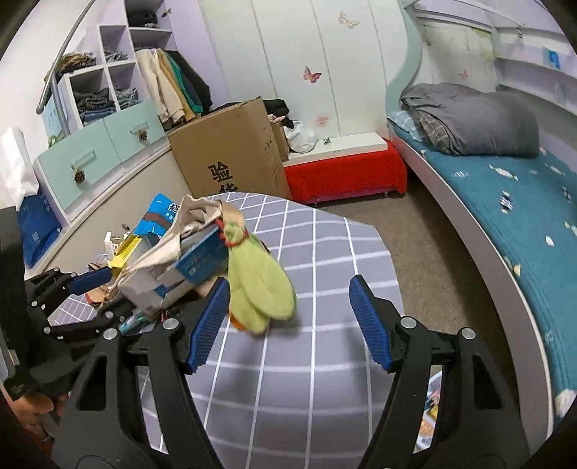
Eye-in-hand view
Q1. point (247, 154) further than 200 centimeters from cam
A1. no

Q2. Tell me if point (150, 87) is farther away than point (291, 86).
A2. no

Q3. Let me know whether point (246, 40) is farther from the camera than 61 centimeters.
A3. yes

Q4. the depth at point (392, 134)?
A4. 142 centimeters

